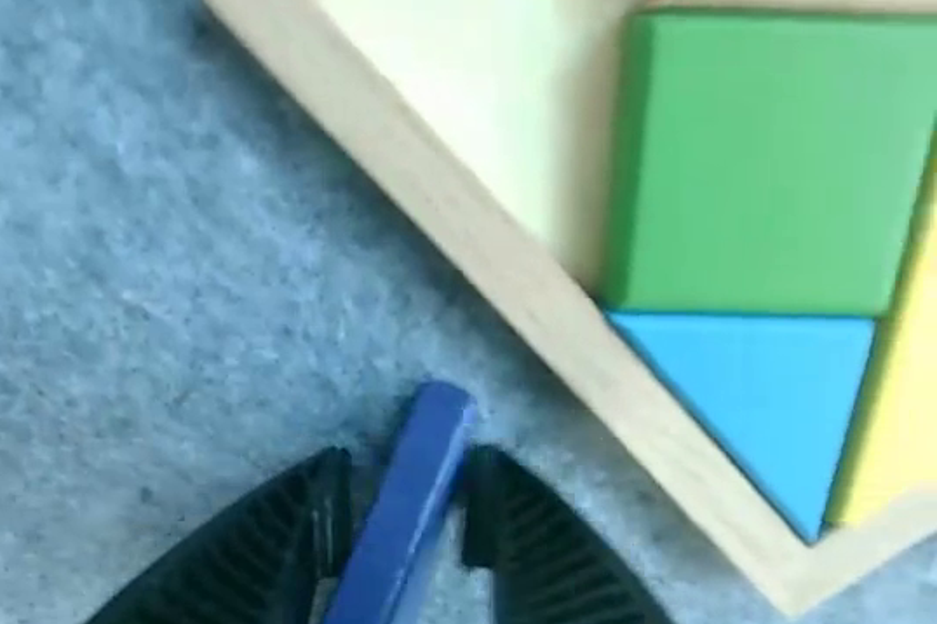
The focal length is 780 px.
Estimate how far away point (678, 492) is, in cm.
10.8
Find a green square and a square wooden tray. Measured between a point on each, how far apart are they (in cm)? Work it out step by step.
Green square: at (775, 133), depth ≈ 8.7 cm
Square wooden tray: at (443, 37), depth ≈ 9.1 cm
Gap across the image ≈ 3.8 cm
Depth gap = 9.1 − 8.7 = 0.4 cm
Distance = √(gap across the image² + depth gap²) = √(3.8² + 0.4²) = 3.8 cm
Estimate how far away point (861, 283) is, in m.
0.094
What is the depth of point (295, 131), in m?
0.098
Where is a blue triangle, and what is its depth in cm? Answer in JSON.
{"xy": [768, 382], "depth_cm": 10.0}
